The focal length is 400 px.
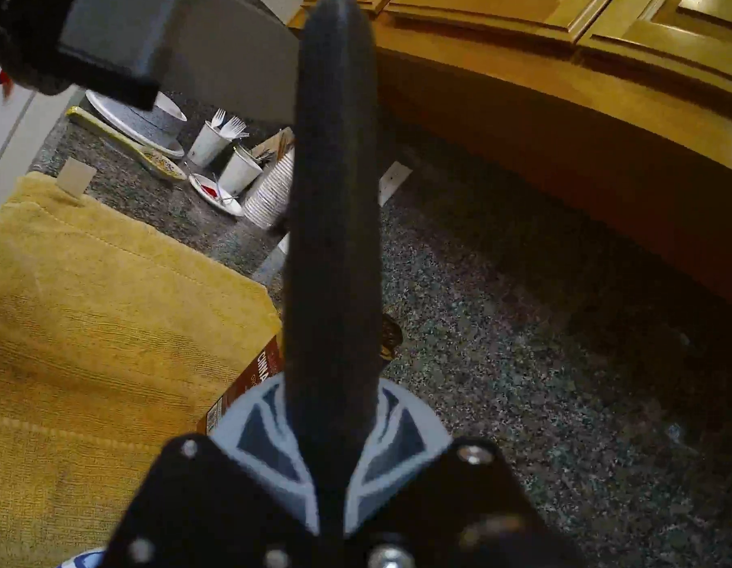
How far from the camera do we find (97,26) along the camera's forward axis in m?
0.070

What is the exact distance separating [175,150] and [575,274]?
892 millimetres

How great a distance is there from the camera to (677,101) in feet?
1.059

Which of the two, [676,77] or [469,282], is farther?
[469,282]

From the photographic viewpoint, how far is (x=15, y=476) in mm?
175

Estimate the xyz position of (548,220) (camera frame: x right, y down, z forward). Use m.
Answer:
(0.311, -0.105, 0.666)

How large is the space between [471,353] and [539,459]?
0.189 metres

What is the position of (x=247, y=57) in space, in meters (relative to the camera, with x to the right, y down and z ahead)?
(-0.029, -0.056, 0.090)

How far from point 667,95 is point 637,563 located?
1.710 ft

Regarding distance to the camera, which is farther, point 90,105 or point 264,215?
point 264,215

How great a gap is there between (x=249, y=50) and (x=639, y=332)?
606 mm

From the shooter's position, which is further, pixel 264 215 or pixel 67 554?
pixel 264 215

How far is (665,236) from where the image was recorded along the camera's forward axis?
1.578 ft

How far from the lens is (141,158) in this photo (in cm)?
69.1

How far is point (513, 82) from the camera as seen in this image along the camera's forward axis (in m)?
0.453

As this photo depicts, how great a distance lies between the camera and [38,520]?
167mm

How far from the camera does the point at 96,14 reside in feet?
0.225
